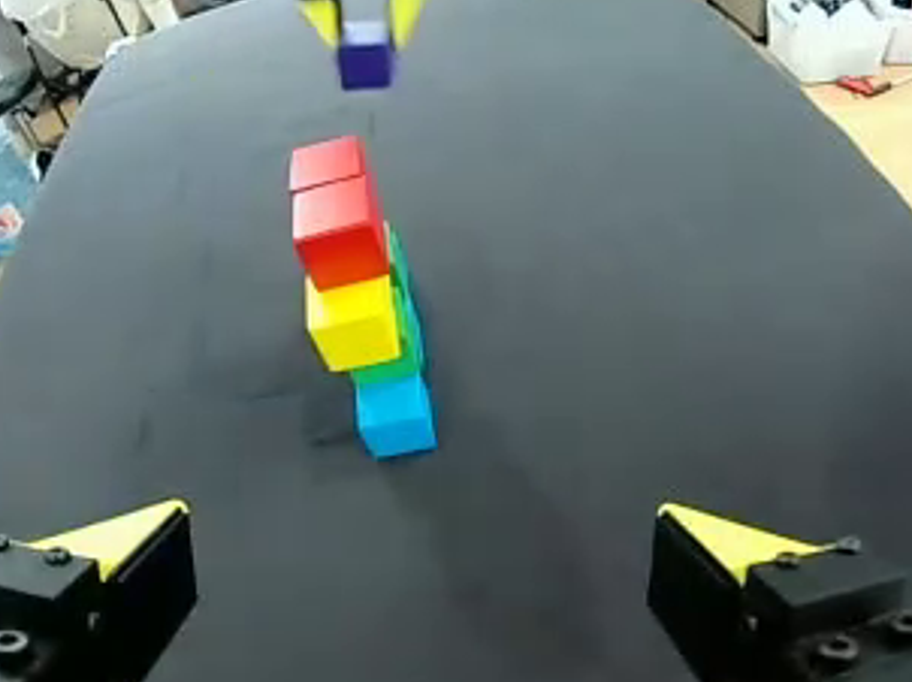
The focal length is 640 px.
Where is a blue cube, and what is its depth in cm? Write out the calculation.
Position in the image: (394, 405)
Endpoints: (357, 424), (431, 411)
Apparent size = √((431 − 357)² + (424 − 411)²) = 75 px
True size ≈ 3.4 cm
Distance = focal length × true size / apparent size = 640 × 3.4 / 75 = 29.0 cm
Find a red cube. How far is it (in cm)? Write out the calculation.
Position in the image: (339, 224)
Endpoints: (325, 184), (353, 283)
Apparent size = √((353 − 325)² + (283 − 184)²) = 103 px
True size ≈ 4.1 cm
Distance = focal length × true size / apparent size = 640 × 4.1 / 103 = 25.5 cm
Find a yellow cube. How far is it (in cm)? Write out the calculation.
Position in the image: (351, 321)
Endpoints: (310, 327), (397, 320)
Apparent size = √((397 − 310)² + (327 − 320)²) = 87 px
True size ≈ 3.4 cm
Distance = focal length × true size / apparent size = 640 × 3.4 / 87 = 25.0 cm
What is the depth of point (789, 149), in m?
0.39
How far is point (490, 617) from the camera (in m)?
0.24
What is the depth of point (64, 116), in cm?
209.5
